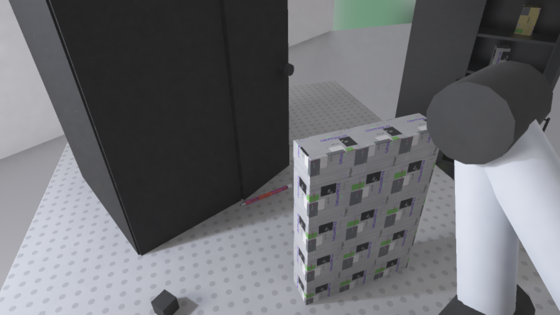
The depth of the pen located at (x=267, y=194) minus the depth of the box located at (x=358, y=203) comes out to 0.3 meters.
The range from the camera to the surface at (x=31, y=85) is 2.3 meters.
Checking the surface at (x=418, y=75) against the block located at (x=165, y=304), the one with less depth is the block located at (x=165, y=304).
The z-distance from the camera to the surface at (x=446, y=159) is 2.2 meters.
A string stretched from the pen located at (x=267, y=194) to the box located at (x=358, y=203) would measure 0.4 meters.
